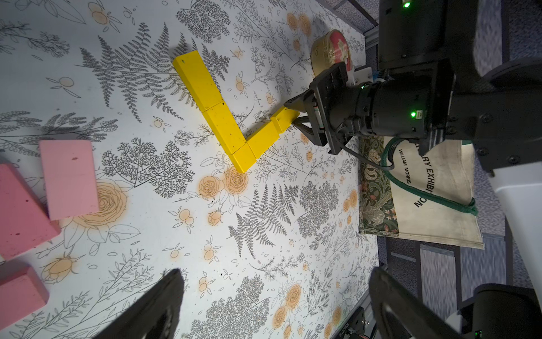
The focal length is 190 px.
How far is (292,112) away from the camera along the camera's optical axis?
0.332 meters

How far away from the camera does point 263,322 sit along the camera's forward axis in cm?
30.6

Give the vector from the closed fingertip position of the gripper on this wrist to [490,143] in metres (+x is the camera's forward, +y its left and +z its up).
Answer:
(0.043, -0.157, 0.068)

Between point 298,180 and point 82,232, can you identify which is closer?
point 82,232

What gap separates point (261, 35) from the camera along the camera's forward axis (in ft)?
1.019

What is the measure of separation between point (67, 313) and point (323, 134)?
1.032ft

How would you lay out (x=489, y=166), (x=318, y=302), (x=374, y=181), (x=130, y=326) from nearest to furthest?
(x=130, y=326), (x=489, y=166), (x=318, y=302), (x=374, y=181)

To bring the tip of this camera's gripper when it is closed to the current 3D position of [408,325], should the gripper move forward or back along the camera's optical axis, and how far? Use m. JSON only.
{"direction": "back", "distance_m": 0.030}

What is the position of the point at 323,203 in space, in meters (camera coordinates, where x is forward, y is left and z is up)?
(0.421, -0.111, -0.073)

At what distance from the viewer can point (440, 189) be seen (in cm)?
39.6

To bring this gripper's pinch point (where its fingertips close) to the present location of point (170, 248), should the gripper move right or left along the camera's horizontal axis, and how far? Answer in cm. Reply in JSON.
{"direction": "left", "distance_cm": 11.9}

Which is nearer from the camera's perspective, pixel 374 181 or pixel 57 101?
pixel 57 101

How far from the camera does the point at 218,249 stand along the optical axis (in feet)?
0.842

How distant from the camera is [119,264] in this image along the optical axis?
0.188 metres

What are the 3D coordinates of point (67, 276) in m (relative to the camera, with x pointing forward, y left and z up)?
(0.165, 0.178, -0.088)

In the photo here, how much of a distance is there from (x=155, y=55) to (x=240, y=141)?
0.130m

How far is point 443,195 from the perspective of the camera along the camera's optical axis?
39.6 centimetres

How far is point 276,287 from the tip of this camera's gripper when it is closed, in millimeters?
270

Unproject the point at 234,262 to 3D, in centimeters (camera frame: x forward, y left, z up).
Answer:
(27.4, 5.6, -12.6)

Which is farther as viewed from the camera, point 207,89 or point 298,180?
point 298,180

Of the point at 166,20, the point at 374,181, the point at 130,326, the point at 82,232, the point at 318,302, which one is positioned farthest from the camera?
the point at 374,181

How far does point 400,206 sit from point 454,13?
40.9cm

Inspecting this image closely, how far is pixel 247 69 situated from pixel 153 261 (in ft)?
0.881

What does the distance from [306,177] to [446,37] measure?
0.884 feet

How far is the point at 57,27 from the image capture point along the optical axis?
16.2 centimetres

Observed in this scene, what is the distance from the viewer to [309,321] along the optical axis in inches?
15.05

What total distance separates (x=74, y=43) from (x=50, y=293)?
20.2 centimetres
